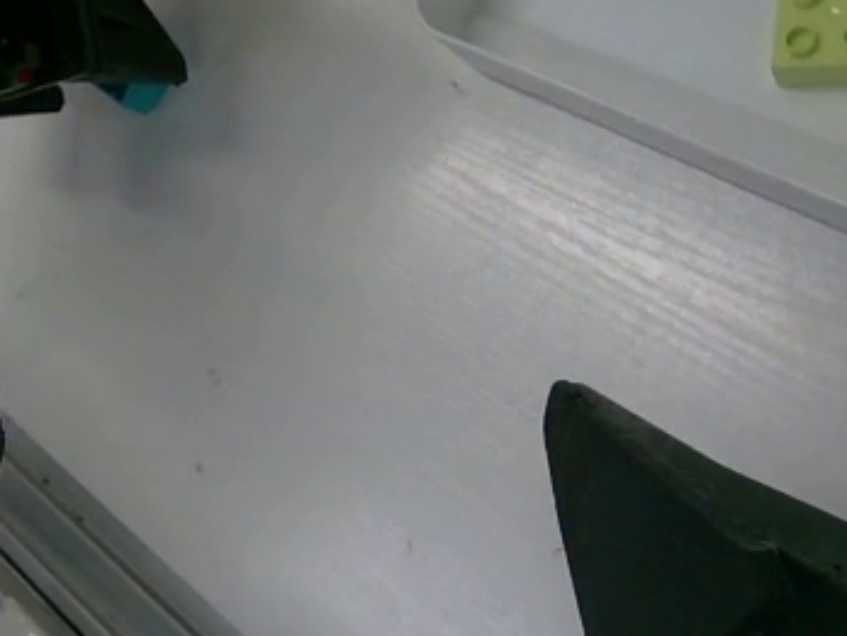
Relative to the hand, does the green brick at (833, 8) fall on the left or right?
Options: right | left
right
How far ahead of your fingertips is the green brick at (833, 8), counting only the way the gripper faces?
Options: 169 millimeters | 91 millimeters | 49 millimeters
169 millimeters
